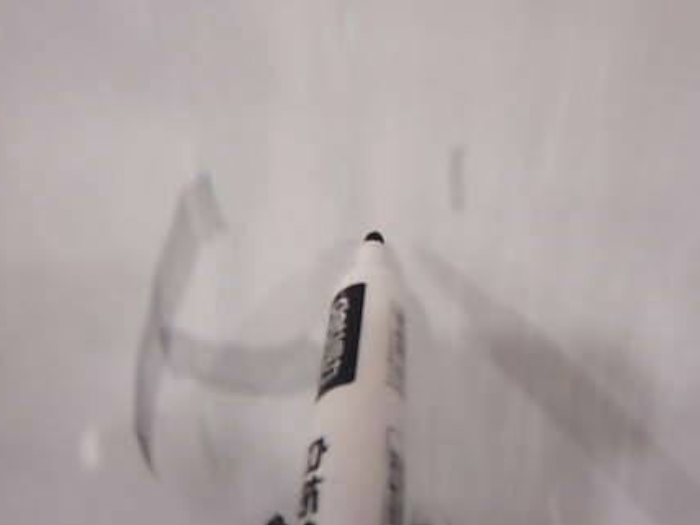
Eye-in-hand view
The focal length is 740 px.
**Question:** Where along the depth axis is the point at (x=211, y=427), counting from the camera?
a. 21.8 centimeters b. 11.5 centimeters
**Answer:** a

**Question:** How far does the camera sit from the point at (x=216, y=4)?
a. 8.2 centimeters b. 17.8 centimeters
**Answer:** b

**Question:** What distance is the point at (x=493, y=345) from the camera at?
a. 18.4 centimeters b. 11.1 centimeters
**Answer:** a

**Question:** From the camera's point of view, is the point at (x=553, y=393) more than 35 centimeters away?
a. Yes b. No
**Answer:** b

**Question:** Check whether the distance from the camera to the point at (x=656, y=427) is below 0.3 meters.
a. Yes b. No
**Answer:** a

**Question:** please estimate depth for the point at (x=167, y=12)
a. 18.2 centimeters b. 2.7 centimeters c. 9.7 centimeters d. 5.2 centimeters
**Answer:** a

